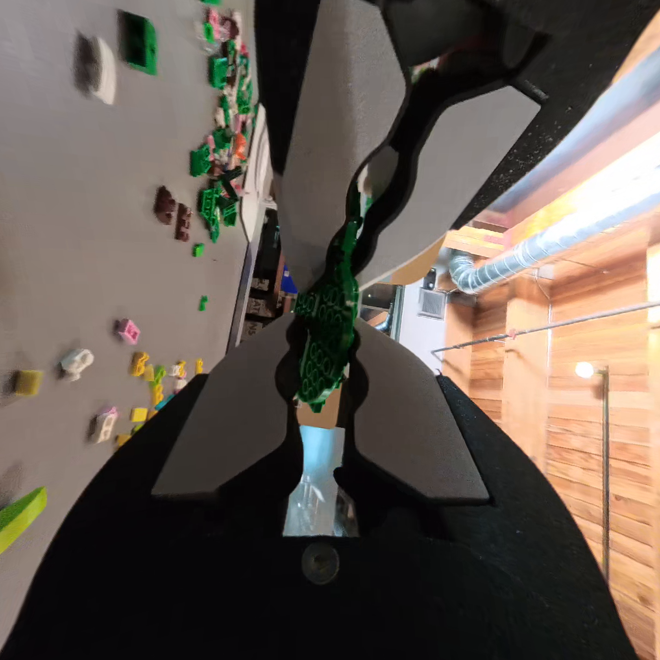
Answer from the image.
(1) How much is the distance from the point at 254,294 to the green plate seen at 326,346?
Options: 2168 millimetres | 3436 millimetres
Solution: 2168 millimetres
(2) Depth reading at the pink brick seen at 128,330?
Options: 283 millimetres | 92 millimetres | 161 millimetres | 52 millimetres
Solution: 161 millimetres
(3) Looking at this photo, what's the depth of the green plate seen at 326,346?
Options: 77 millimetres | 118 millimetres
Solution: 118 millimetres
